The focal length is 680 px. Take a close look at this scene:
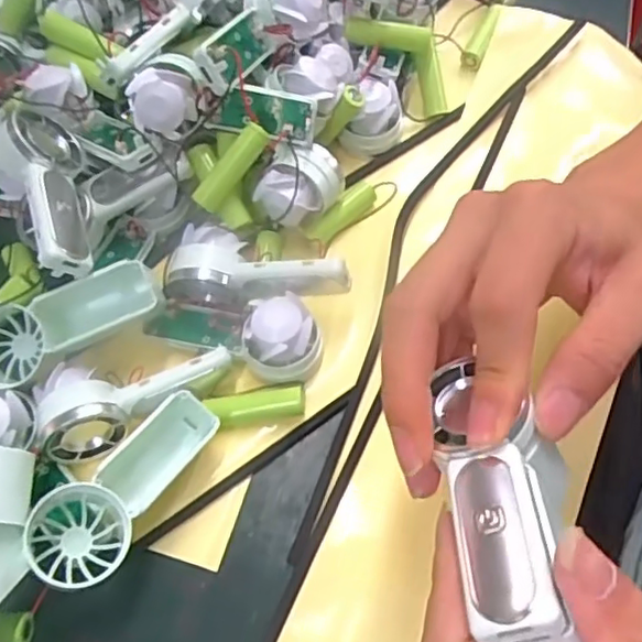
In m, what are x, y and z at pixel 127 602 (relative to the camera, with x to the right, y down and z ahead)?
(-0.087, 0.126, 0.304)

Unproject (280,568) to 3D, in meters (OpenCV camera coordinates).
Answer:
(-0.018, 0.112, 0.308)

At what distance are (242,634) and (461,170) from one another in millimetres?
276

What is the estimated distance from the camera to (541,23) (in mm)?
444

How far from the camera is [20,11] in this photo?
15.40 inches

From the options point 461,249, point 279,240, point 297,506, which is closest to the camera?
point 461,249

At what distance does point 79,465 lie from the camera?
12.77 inches

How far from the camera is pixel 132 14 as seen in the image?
37.8cm

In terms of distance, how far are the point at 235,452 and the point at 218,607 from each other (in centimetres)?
6.9

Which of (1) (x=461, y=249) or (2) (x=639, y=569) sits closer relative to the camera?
(1) (x=461, y=249)

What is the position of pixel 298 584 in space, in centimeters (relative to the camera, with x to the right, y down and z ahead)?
(-1.0, 11.7, 30.2)

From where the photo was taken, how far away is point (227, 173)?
0.34 metres

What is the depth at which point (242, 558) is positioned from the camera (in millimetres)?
311

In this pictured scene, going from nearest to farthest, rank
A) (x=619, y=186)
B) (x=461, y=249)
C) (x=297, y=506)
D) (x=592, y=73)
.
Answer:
(x=461, y=249) → (x=619, y=186) → (x=297, y=506) → (x=592, y=73)

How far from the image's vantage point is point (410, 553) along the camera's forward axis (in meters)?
0.29

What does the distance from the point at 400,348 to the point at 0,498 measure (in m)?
0.18

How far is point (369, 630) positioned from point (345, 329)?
0.463 ft

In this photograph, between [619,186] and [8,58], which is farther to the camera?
[8,58]

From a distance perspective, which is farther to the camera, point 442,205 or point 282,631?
point 442,205

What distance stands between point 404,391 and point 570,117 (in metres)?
0.27

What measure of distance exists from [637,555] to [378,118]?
0.30 metres

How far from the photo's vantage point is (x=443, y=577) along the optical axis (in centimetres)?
20.3

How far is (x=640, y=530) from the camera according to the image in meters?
0.42
